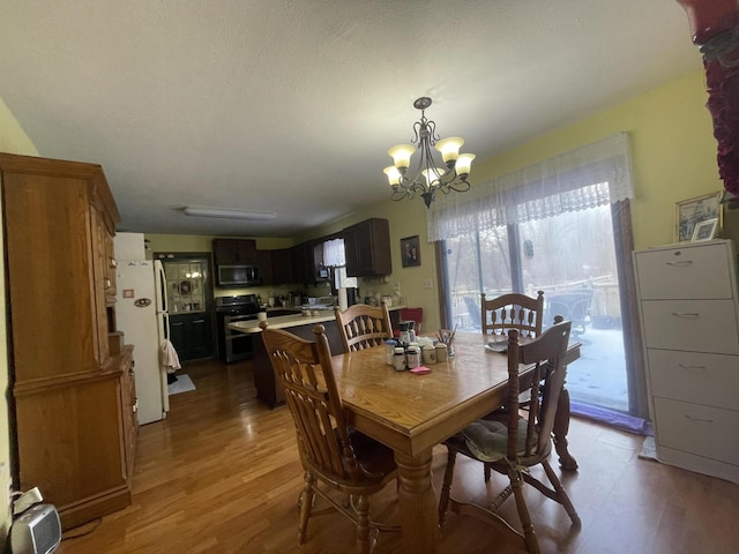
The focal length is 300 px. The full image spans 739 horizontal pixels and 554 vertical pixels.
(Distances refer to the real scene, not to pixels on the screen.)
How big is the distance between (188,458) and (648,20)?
3.75 m

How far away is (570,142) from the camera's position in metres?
2.44

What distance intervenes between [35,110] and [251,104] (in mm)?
1225

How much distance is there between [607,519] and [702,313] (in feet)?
3.93

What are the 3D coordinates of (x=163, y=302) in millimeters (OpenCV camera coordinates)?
(-2127, 268, 3113)

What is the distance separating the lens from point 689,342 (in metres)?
1.69

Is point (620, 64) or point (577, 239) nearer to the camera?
point (620, 64)

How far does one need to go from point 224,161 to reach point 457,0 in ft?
7.02

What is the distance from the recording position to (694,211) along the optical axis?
1.87 m

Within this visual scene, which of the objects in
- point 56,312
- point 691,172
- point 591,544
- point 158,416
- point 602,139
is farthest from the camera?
point 158,416

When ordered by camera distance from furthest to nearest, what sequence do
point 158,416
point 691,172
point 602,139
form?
point 158,416, point 602,139, point 691,172

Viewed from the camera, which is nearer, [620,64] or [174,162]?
[620,64]

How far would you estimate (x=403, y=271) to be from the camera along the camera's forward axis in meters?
4.02

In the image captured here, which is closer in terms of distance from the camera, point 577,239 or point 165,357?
point 577,239

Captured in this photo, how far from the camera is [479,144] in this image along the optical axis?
266cm

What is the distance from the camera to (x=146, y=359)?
2891 mm

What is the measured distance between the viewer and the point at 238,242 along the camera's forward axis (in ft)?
18.9

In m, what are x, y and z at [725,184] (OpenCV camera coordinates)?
(0.71, -0.18, 0.60)

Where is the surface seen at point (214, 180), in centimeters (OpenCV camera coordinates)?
(-158, -98, 306)

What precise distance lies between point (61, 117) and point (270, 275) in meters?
4.38

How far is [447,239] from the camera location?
137 inches

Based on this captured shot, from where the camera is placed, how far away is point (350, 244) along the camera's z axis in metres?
4.47

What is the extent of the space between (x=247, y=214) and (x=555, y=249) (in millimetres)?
3831
